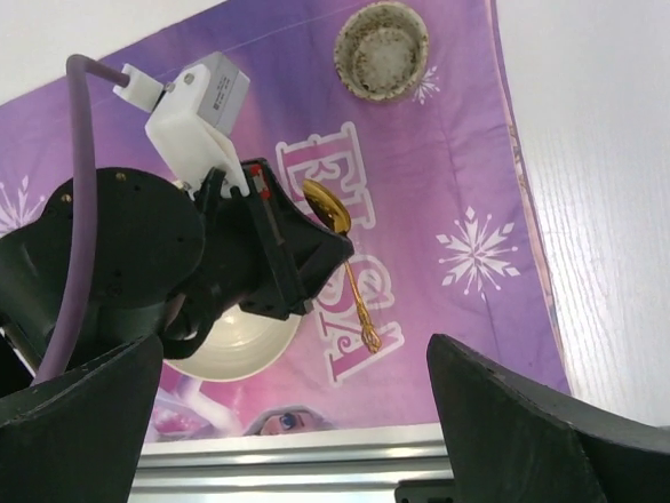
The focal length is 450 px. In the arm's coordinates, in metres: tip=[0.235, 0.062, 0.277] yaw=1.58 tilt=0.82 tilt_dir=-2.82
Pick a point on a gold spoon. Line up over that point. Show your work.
Gold spoon: pixel (325, 205)
Going straight down, the gripper lands at: (389, 272)
Error right in the picture ~ -0.045 m
Error up in the picture ~ 0.055 m
Picture right, in the arm's axes = (cos(yaw), sin(yaw)) = (cos(1.58), sin(1.58)) = (-0.009, 1.000)
Picture up, in the arm's axes = (-sin(yaw), cos(yaw)) = (-1.000, -0.009)
Move = error right * picture right + error up * picture up = -0.045 * (-0.009, 1.000) + 0.055 * (-1.000, -0.009) = (-0.055, -0.045) m
Goal = tip + move = (0.235, 0.062) + (-0.055, -0.045) = (0.180, 0.017) m
Length of the move = sqrt((-0.055)**2 + (-0.045)**2) = 0.071 m
Lined up already (within 0.02 m)? 0.071 >= 0.02, so no
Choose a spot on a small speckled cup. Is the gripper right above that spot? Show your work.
Small speckled cup: pixel (381, 48)
Going straight down, the gripper lands at: (389, 272)
Error right in the picture ~ -0.010 m
Error up in the picture ~ 0.186 m
Picture right, in the arm's axes = (cos(yaw), sin(yaw)) = (cos(1.58), sin(1.58)) = (-0.009, 1.000)
Picture up, in the arm's axes = (-sin(yaw), cos(yaw)) = (-1.000, -0.009)
Move = error right * picture right + error up * picture up = -0.010 * (-0.009, 1.000) + 0.186 * (-1.000, -0.009) = (-0.186, -0.012) m
Goal = tip + move = (0.235, 0.062) + (-0.186, -0.012) = (0.049, 0.050) m
Length of the move = sqrt((-0.186)**2 + (-0.012)**2) = 0.186 m
Lined up (within 0.02 m)? 0.186 >= 0.02, so no
